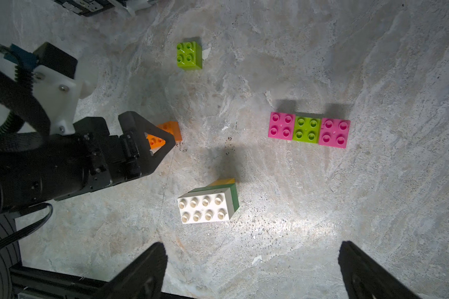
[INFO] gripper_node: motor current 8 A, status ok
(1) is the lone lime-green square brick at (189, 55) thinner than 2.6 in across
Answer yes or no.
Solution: Yes
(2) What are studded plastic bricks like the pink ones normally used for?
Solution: They are normally snapped together to build toy models.
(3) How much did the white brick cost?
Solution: The photo can't tell me that.
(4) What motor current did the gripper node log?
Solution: It logged a motor current of 8 A.
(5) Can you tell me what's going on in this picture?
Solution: A black robot arm reaches in from the left over a grey surface with a few colourful toy building bricks scattered on it.
